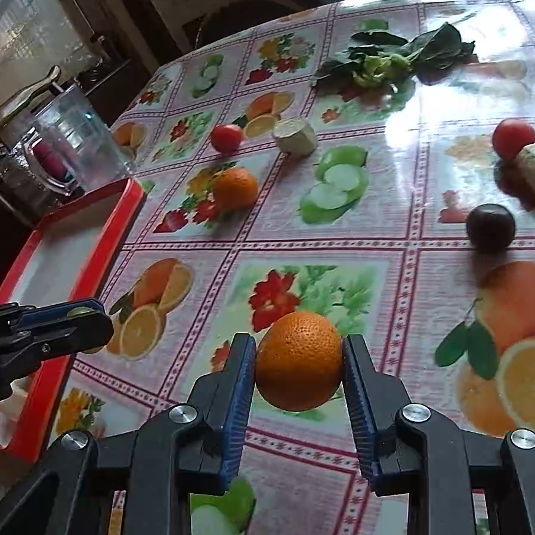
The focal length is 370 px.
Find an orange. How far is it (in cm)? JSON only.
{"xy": [297, 370], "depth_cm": 10.9}
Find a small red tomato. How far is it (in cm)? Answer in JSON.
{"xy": [513, 133], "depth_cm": 19.7}
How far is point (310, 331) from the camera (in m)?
0.12
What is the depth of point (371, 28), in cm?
39.8
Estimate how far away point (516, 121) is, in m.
0.20
